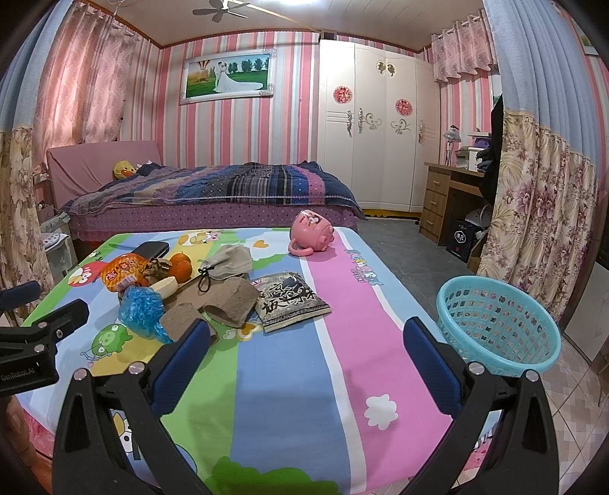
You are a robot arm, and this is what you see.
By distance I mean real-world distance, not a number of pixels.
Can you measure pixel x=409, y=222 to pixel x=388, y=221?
29.0 centimetres
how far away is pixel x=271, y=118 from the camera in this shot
272.5 centimetres
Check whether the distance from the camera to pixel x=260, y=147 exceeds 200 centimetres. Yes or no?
Yes
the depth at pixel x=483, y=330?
36.4 centimetres
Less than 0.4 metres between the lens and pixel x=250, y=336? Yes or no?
Yes
